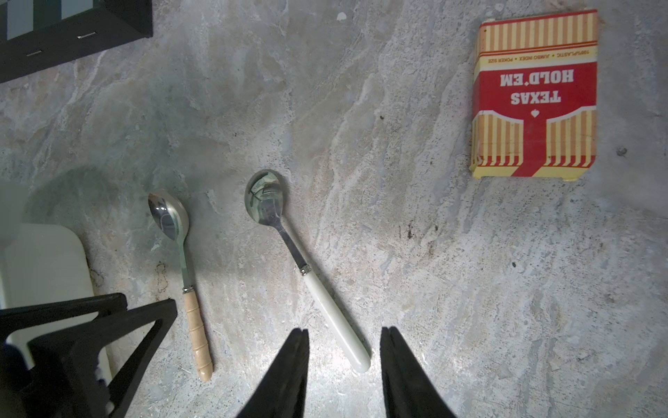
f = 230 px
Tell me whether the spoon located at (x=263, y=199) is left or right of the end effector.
Left.
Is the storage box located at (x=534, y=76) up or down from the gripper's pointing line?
Up.
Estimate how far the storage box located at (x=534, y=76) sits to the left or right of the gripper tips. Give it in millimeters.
Right by 122 mm.
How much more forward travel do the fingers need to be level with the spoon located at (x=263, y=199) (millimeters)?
Roughly 120 mm.
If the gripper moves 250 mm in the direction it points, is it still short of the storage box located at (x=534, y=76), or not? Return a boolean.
False
